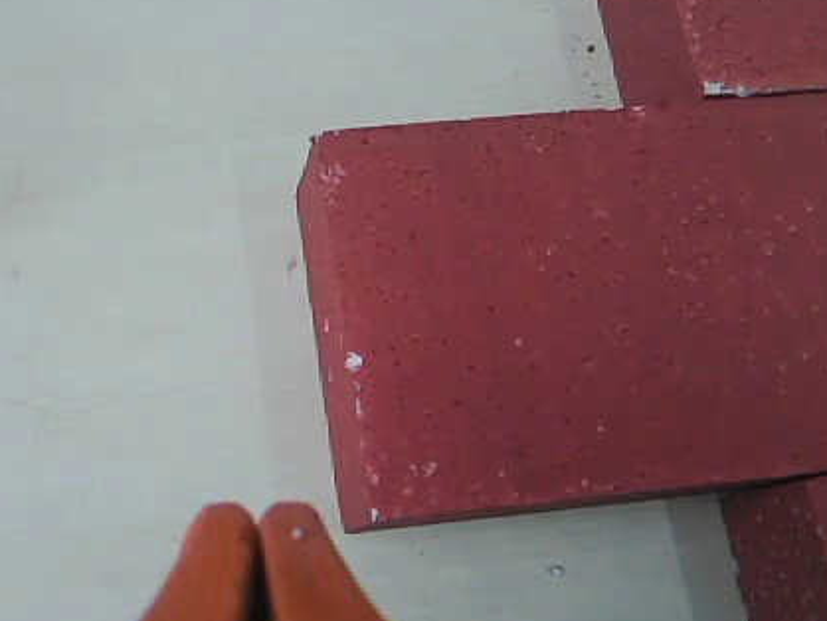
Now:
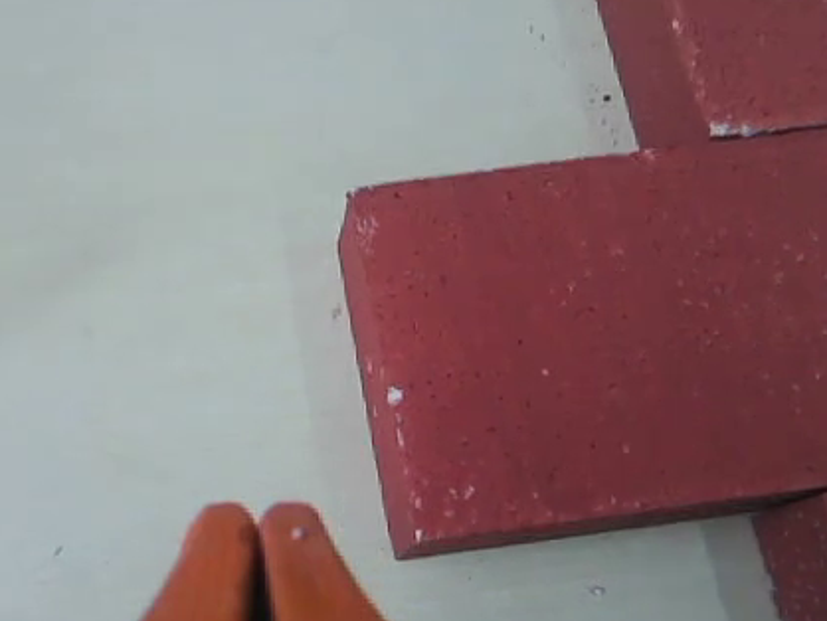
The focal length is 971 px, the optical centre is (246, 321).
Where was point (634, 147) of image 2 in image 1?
[618, 103]
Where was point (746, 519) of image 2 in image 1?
[714, 500]
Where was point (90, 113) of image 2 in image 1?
[29, 34]
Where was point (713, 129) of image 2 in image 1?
[707, 87]
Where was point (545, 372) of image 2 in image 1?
[517, 341]
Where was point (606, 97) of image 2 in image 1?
[589, 48]
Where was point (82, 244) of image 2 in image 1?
[15, 179]
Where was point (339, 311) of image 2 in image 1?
[295, 264]
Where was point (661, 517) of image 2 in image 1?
[630, 499]
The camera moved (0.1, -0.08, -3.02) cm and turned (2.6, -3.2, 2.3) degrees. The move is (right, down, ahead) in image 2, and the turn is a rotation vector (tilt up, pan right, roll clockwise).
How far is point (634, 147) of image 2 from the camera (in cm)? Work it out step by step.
In image 1: (618, 103)
Lens distortion: small
Corrected for the turn = (618, 103) rotated by (-2.6, 3.2, -2.3) degrees = (669, 128)
Parallax in x = 669 − 634 = 35 px
Pixels from centre = 669 − 246 = 423 px
Depth = (focal length × move right − pixels from centre × move ahead) ÷ parallax = (971 × 0.1 − 423 × (-3.02)) ÷ 35 = (97.1 − (-1277.46)) ÷ 35 = 1374.56 ÷ 35 = 39.3 cm
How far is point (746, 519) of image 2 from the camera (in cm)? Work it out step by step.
In image 1: (714, 500)
Lens distortion: small
Corrected for the turn = (714, 500) rotated by (-2.6, 3.2, -2.3) degrees = (796, 531)
Parallax in x = 796 − 746 = 50 px
Pixels from centre = 796 − 246 = 550 px
Depth = (focal length × move right − pixels from centre × move ahead) ÷ parallax = (971 × 0.1 − 550 × (-3.02)) ÷ 50 = (97.1 − (-1661)) ÷ 50 = 1758.1 ÷ 50 = 35.2 cm
